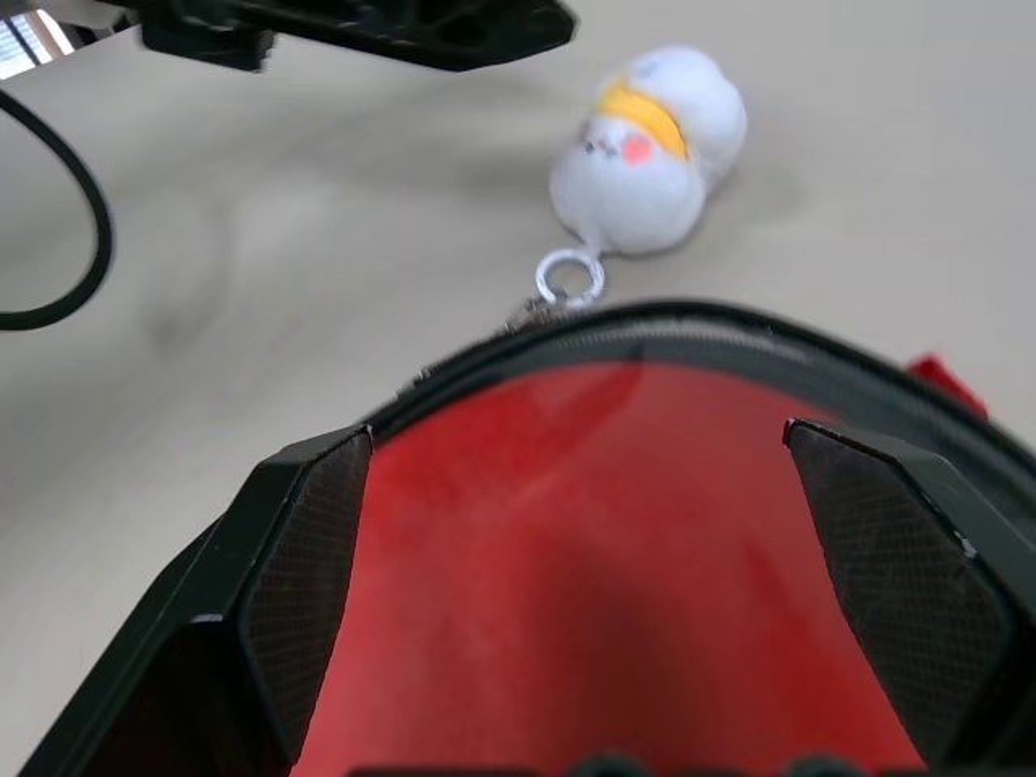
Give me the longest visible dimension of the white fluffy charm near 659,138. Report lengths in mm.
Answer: 76
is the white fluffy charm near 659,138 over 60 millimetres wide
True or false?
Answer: False
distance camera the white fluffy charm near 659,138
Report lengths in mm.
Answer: 201
